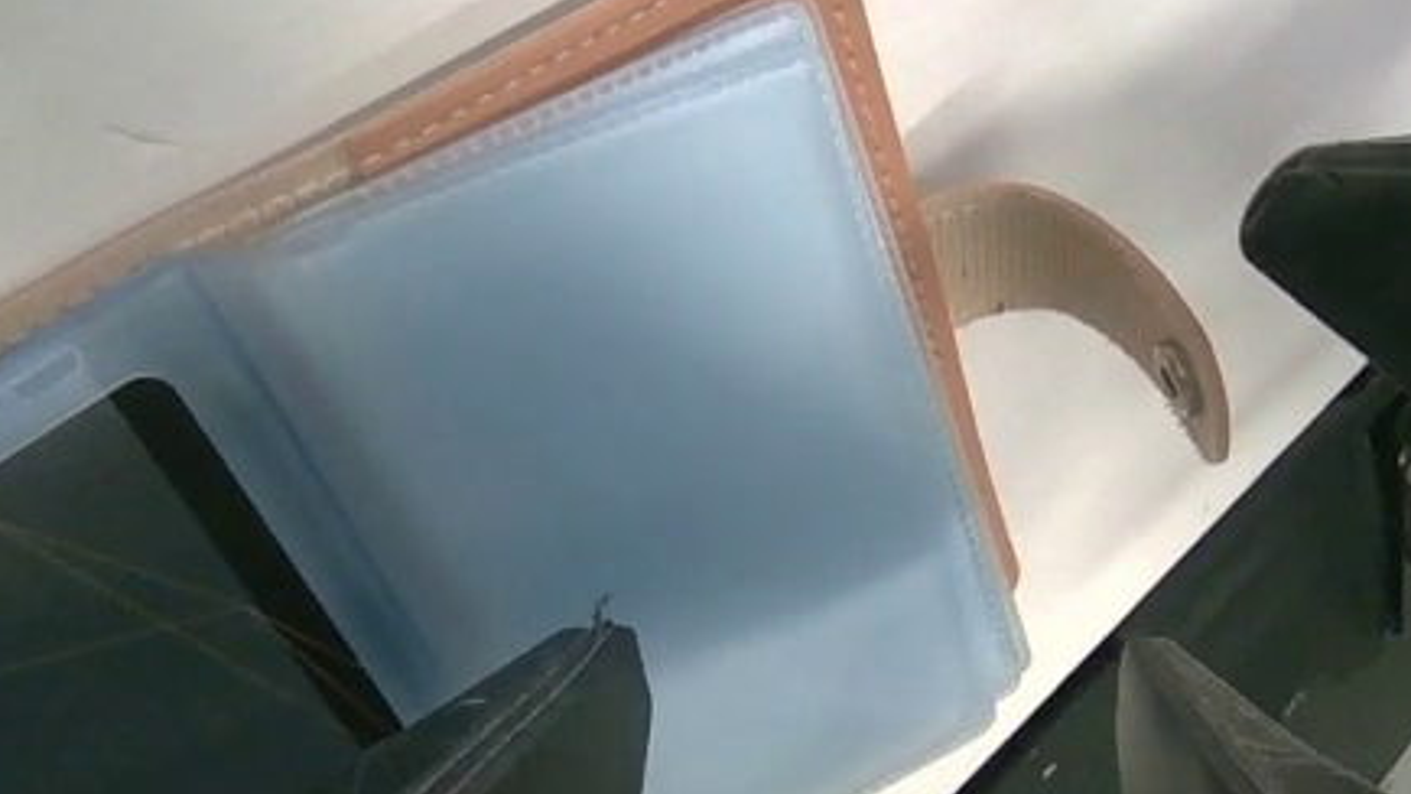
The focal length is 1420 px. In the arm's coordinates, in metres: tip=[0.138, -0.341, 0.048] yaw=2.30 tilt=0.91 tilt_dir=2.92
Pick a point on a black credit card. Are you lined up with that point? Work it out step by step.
Black credit card: at (53, 681)
Going straight down, the gripper lands at: (723, 580)
Error right in the image ≈ -0.068 m
Error up in the image ≈ 0.014 m, after correcting for the viewing angle (in raw pixels, the point is below the landing spot)
Image right, in the arm's axes = (cos(yaw), sin(yaw)) = (cos(2.30), sin(2.30)) = (-0.666, 0.746)
Image up, in the arm's axes = (-sin(yaw), cos(yaw)) = (-0.746, -0.666)
Move = error right × image right + error up × image up = -0.068 × (-0.666, 0.746) + 0.014 × (-0.746, -0.666) = (0.035, -0.060) m
Target = tip + move = (0.138, -0.341) + (0.035, -0.060) = (0.173, -0.401) m
Length of the move = √(0.035² + (-0.060)²) = 0.069 m
Lined up (within 0.02 m)? 0.069 ≥ 0.02, so no
